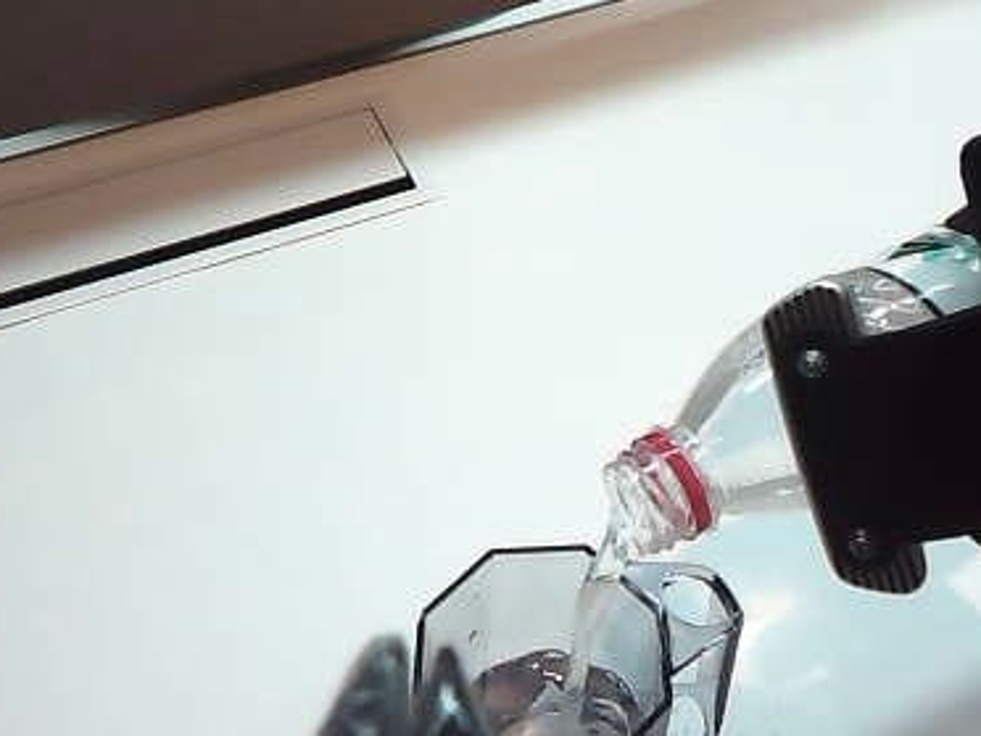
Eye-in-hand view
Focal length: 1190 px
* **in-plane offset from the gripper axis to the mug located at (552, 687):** right: 14 millimeters, down: 281 millimeters
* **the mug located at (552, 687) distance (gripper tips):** 364 millimeters
